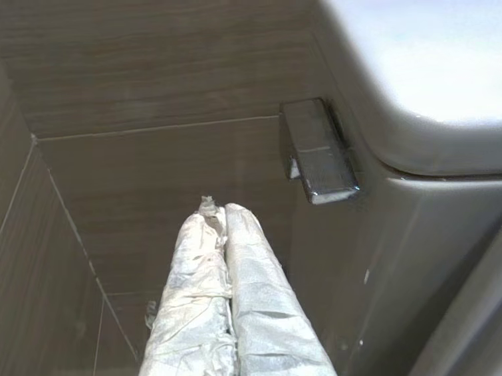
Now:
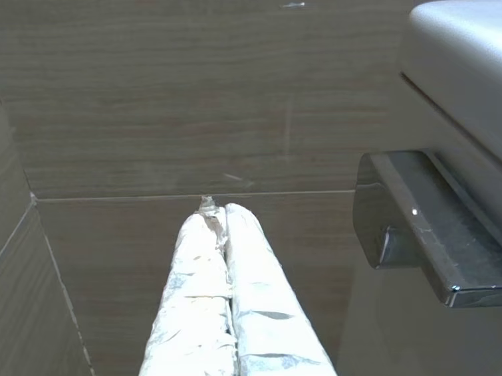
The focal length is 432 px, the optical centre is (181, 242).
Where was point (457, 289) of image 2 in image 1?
[315, 194]
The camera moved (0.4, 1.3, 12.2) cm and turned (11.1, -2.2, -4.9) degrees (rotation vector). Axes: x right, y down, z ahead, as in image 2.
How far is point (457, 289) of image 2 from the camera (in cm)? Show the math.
In image 1: (315, 194)
Lens distortion: small
Without the rotation = (315, 194) rotated by (-11.1, 2.2, 4.9) degrees = (333, 290)
Disparity in x = 333 - 457 = -124 px
Pixels from centre = 333 - 181 = 152 px
Depth = (focal length * move right - pixels from centre * move ahead) / disparity = (432 * 0.4 - 152 * 12.2) / (-124) = (172.8 - 1854.4) / (-124) = -1681.6 / (-124) = 13.6 cm
